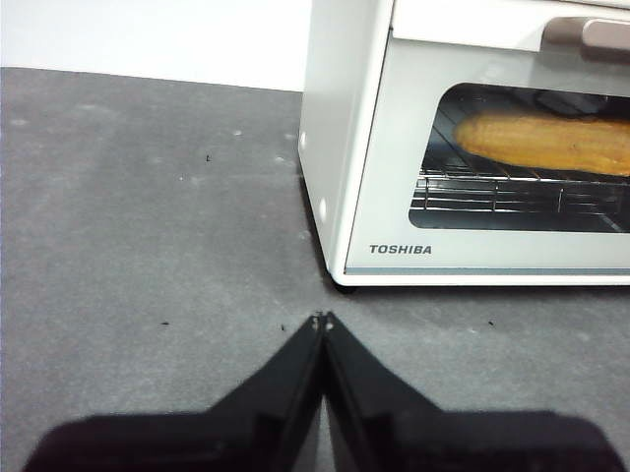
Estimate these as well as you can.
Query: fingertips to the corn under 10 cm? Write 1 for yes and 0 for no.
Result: 0
